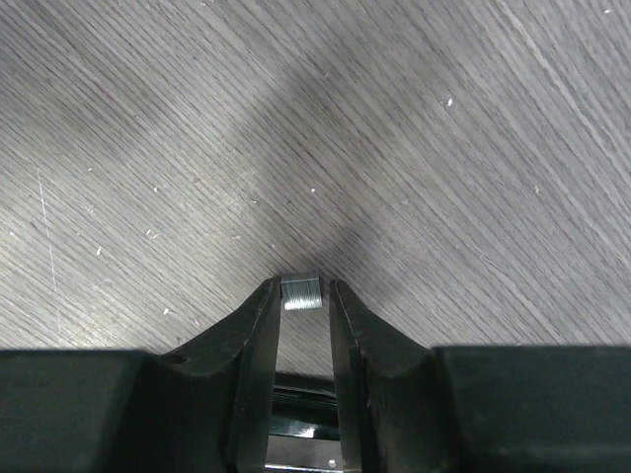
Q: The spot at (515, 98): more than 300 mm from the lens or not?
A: Nope.
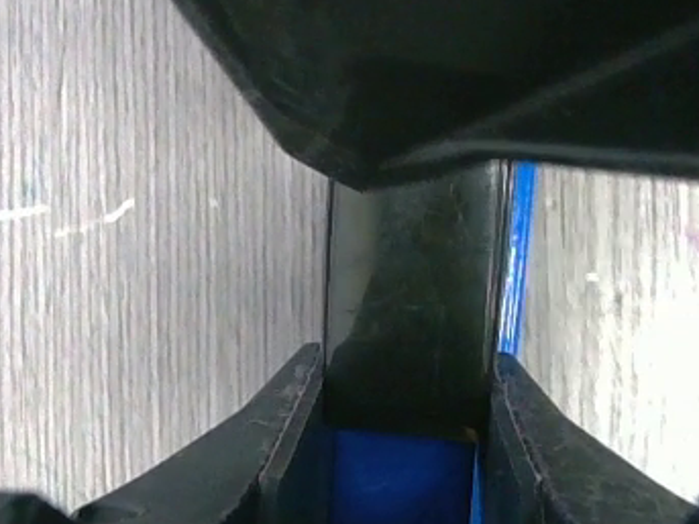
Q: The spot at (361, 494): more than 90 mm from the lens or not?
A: Yep.
